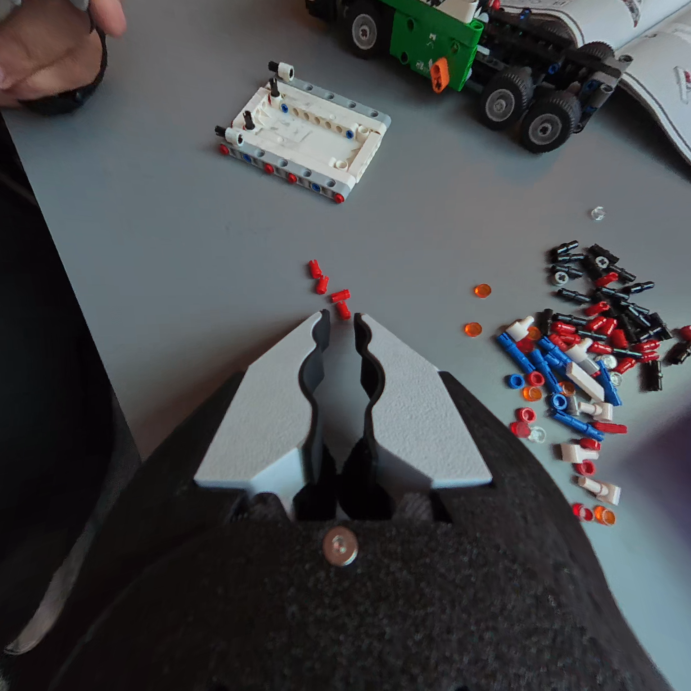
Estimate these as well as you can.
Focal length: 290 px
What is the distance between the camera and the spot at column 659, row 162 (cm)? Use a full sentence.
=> The camera sees the spot at column 659, row 162 at a depth of 19.9 cm.
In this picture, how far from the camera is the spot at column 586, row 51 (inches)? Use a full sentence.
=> The estimated depth of the spot at column 586, row 51 from the camera is 7.2 in.
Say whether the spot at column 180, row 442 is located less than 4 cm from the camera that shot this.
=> No
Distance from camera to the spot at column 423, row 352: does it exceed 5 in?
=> Yes
